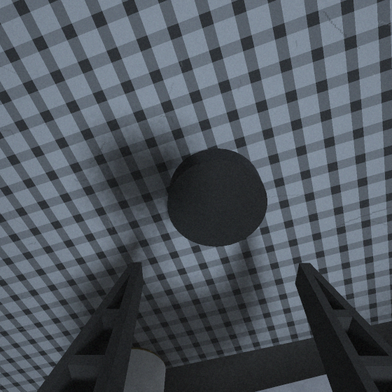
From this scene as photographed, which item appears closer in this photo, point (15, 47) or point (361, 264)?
point (15, 47)

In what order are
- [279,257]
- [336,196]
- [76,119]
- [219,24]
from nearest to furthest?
[219,24] < [76,119] < [336,196] < [279,257]

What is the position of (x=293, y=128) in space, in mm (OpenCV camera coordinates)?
(55, -38, 173)

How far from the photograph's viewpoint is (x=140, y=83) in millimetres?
161

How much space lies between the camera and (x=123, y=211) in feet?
0.651

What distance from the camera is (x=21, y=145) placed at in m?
0.177

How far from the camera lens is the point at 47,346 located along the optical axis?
0.262m

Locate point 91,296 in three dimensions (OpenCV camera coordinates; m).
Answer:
(-0.080, 0.076, 0.234)

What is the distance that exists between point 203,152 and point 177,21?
6.6 cm

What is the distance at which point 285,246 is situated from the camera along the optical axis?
0.696 ft

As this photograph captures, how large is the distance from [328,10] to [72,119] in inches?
5.53

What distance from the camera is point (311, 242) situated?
21.1cm

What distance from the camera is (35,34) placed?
0.492ft

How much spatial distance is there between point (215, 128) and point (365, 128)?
0.085m

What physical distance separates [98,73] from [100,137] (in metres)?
0.034

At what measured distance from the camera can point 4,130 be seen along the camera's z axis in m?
0.173

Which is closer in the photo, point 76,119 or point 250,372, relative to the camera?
point 76,119
